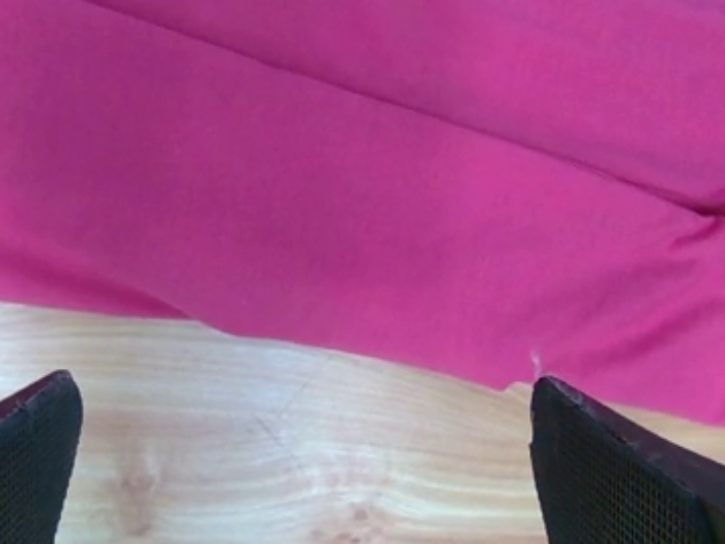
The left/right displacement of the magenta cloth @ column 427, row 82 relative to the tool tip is 44 mm to the right.
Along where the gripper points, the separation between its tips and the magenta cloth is 164 mm.
